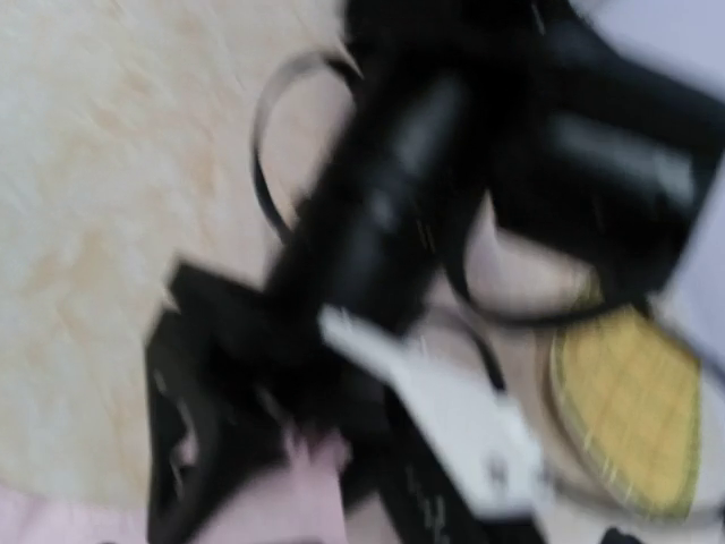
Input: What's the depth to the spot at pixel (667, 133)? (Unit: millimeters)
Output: About 146 millimeters
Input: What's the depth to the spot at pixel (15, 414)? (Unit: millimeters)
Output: About 199 millimeters
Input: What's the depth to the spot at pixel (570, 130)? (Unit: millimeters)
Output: About 159 millimeters
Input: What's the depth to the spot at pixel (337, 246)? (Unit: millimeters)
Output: About 181 millimeters
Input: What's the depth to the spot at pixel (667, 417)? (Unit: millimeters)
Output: About 414 millimeters
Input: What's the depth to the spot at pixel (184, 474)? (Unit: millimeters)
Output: About 169 millimeters
